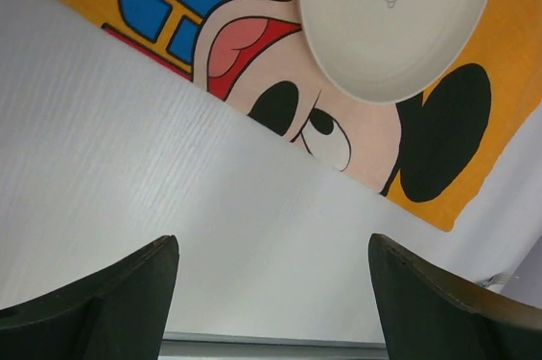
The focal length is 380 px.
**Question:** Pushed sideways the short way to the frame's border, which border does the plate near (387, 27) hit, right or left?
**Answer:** right

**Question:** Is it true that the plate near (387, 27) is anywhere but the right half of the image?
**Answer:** no

